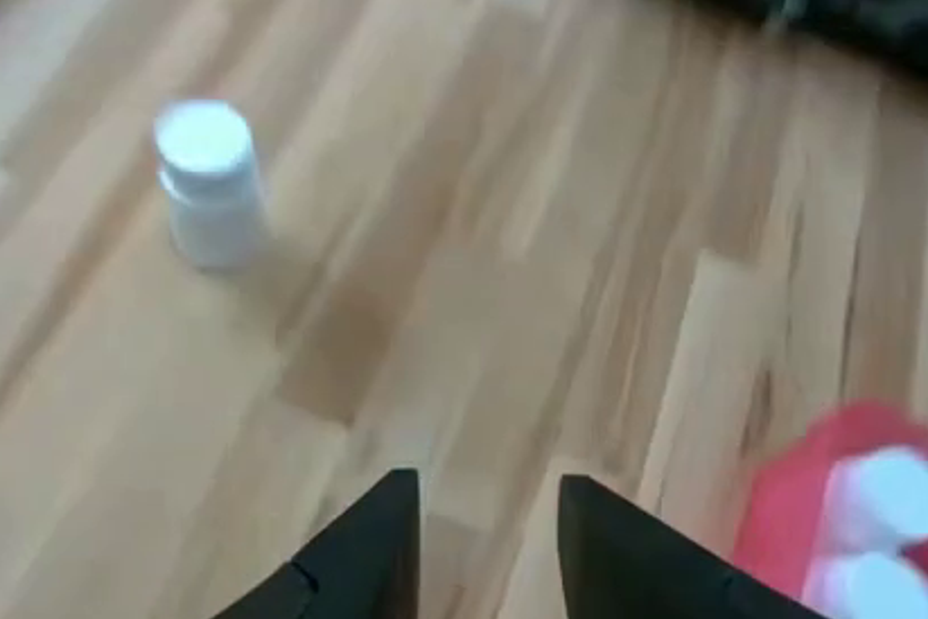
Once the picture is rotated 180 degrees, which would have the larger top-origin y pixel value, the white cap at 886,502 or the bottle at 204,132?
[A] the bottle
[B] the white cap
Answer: [A] the bottle
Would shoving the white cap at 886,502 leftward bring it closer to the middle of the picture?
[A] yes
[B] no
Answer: [A] yes
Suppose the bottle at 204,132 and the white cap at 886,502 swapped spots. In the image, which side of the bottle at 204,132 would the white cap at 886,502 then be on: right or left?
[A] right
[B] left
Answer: [B] left
